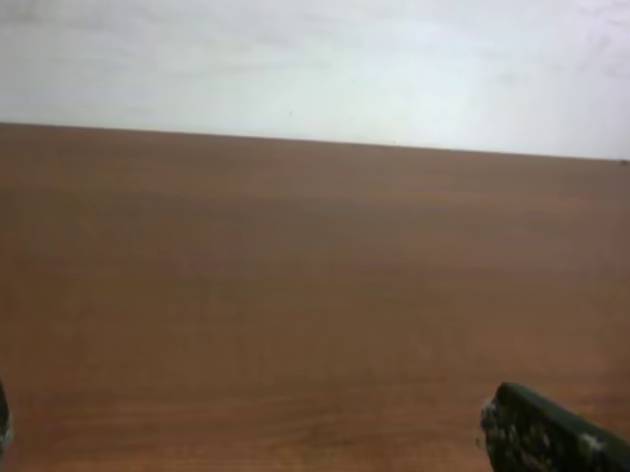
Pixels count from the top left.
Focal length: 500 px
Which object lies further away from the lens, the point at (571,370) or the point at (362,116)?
The point at (362,116) is farther.
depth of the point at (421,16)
Somewhere near 57.5 centimetres.
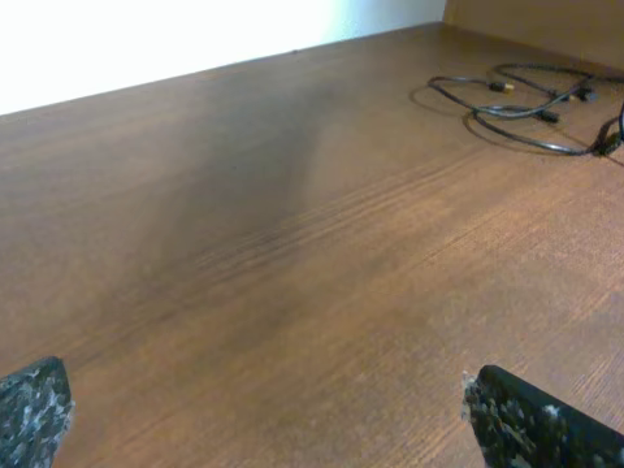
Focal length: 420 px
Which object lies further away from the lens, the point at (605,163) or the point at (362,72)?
The point at (362,72) is farther.
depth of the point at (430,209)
Somewhere near 41.0 centimetres.
